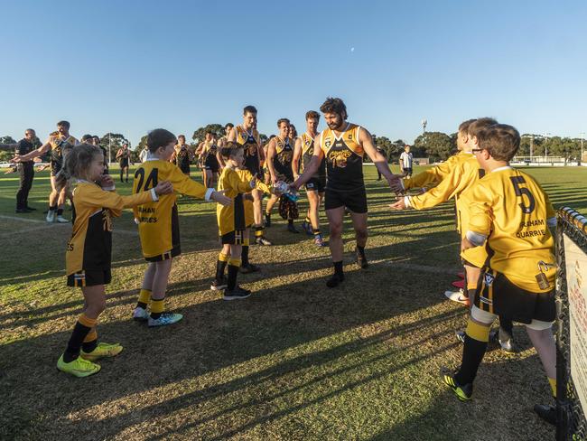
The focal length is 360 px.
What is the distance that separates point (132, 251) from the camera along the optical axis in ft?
20.7

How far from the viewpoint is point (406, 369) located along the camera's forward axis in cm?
285

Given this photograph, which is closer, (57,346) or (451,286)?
(57,346)

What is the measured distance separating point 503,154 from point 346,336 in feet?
6.55

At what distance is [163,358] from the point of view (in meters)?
3.04

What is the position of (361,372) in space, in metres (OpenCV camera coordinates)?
(0.52, 1.17, 2.79)

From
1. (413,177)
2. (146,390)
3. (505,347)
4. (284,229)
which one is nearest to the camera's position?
(146,390)

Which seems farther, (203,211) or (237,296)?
(203,211)

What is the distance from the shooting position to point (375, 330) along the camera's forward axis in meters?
3.48

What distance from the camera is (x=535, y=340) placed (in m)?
2.36

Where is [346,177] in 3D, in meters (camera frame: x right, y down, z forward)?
(0.71, -0.58, 4.91)

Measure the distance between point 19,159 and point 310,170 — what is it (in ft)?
22.6

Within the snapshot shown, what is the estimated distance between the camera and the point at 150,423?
2.29 metres

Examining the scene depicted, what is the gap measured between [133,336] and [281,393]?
5.42ft

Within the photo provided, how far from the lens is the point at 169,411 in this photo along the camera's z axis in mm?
2389

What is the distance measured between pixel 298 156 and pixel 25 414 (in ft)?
21.0

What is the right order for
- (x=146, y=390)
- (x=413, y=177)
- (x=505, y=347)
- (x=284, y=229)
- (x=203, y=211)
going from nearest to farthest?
1. (x=146, y=390)
2. (x=505, y=347)
3. (x=413, y=177)
4. (x=284, y=229)
5. (x=203, y=211)

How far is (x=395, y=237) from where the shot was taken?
7406 mm

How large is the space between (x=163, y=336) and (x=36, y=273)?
9.79ft

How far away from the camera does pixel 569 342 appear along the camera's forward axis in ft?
6.15

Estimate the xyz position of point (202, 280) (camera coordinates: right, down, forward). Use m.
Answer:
(-1.23, 0.81, 4.92)

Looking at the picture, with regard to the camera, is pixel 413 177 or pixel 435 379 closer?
pixel 435 379

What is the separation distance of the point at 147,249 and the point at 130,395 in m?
1.36
